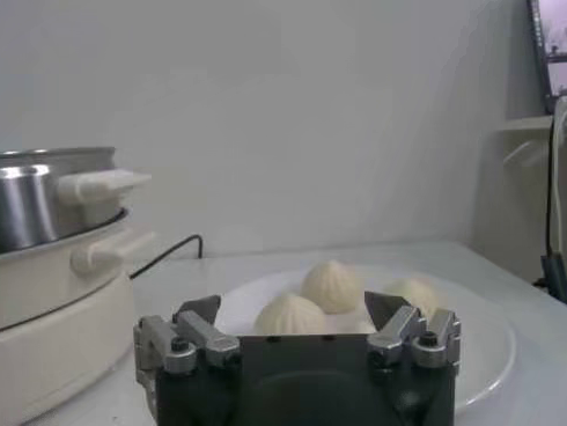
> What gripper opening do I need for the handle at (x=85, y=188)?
0.024 meters.
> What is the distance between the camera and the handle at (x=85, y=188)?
0.321 meters.
